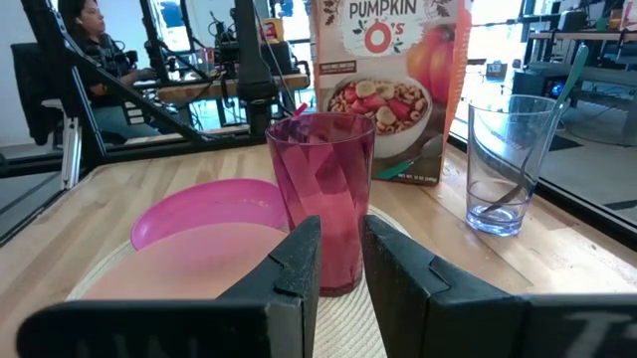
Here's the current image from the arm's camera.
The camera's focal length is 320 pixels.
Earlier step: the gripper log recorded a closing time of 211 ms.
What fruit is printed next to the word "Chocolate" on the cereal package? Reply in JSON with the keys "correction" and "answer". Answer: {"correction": "The package says Pumpkin O's, not Chocolate", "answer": "pumpkin"}
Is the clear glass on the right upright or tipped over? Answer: Upright
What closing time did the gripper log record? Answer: 211 ms
How far is pixel 21,203 away from the teal-handled spoon at 575,70 (centimetres)? Answer: 79.8 cm
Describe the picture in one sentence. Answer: A black gripper reaches toward a tumbler on a wooden table set with plates, a cereal package and a clear glass, with a person seated in the background.
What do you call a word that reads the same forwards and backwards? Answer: It is called a palindrome.
